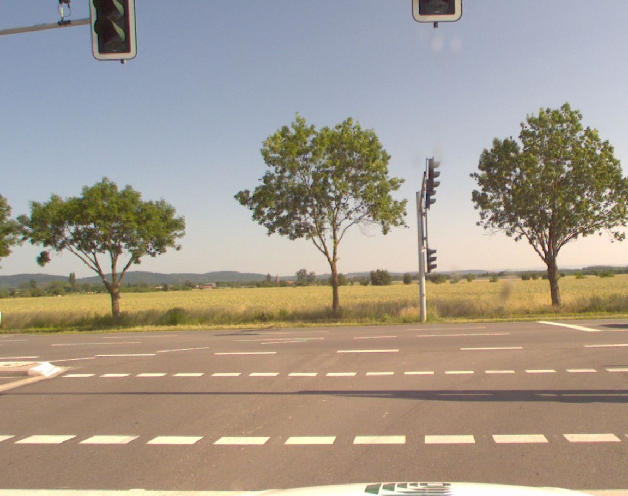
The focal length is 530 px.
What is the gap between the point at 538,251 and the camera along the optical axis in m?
32.4

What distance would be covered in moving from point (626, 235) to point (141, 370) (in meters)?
30.6

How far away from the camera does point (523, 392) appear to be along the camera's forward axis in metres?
6.76

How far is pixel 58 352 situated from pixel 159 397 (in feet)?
30.6

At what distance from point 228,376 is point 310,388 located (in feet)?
6.55

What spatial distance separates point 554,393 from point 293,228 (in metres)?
31.2

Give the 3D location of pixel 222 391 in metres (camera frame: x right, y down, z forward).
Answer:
(-1.30, 2.11, 8.09)

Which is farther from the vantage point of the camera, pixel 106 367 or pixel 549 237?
pixel 549 237

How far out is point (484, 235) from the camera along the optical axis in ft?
109

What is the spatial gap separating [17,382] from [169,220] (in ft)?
96.7

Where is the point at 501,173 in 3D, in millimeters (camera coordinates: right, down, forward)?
(12572, -4946, 33851)

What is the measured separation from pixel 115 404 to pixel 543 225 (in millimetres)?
29836

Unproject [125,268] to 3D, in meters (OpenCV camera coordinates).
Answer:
(-12.03, 1.46, 37.61)

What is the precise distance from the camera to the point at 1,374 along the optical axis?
34.6 feet

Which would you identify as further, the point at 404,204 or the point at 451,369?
the point at 404,204

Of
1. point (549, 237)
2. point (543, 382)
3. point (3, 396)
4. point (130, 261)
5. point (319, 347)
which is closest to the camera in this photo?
point (543, 382)

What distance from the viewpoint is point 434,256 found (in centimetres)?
2449

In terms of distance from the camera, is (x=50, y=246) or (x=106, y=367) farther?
(x=50, y=246)

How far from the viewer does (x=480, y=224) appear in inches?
1360

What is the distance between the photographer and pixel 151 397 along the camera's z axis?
25.8ft

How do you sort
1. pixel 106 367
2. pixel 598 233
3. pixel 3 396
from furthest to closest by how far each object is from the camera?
pixel 598 233
pixel 106 367
pixel 3 396

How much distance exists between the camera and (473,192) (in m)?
34.2

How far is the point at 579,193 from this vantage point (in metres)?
30.8
